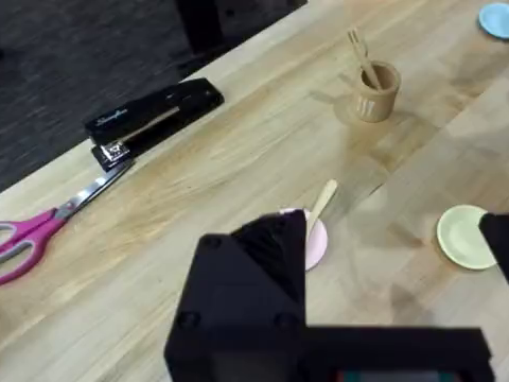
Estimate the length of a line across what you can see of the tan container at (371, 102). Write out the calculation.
Real size ≈ 8.0 cm
Edge pixels: (366, 121), (384, 63)
Apparent size = √((384 - 366)² + (121 - 63)²) = 61 px
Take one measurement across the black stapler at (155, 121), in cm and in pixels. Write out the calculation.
Real size ≈ 5.9 cm
Edge pixels: (143, 96), (164, 138)
Apparent size = √((164 - 143)² + (138 - 96)²) = 47 px
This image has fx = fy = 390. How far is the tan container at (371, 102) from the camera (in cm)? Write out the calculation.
Distance from the camera = focal length × real size / apparent size = 390 × 8.0 / 61 = 51.1 cm
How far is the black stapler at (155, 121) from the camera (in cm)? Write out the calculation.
Distance from the camera = focal length × real size / apparent size = 390 × 5.9 / 47 = 49.0 cm
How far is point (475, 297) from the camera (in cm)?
43.2
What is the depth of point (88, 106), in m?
1.631
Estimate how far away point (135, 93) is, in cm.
166.3
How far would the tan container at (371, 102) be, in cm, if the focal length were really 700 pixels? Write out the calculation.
Distance from the camera = focal length × real size / apparent size = 700 × 8.0 / 61 = 91.8 cm
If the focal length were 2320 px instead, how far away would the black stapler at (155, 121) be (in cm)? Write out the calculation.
Distance from the camera = focal length × real size / apparent size = 2320 × 5.9 / 47 = 291.2 cm
